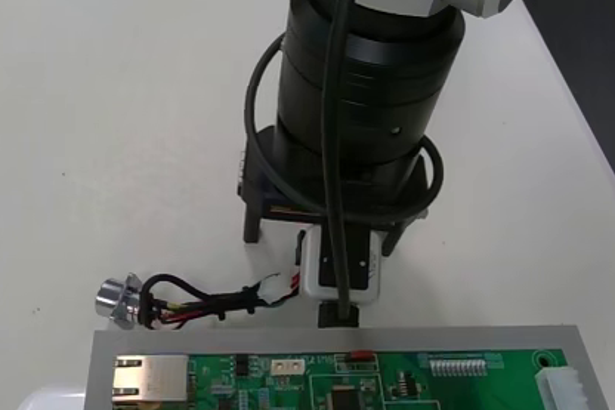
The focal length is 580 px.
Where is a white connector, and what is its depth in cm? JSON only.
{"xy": [565, 400], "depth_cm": 20.6}
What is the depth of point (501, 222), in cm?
46.1
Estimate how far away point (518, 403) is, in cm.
21.2
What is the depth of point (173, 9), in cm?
59.0
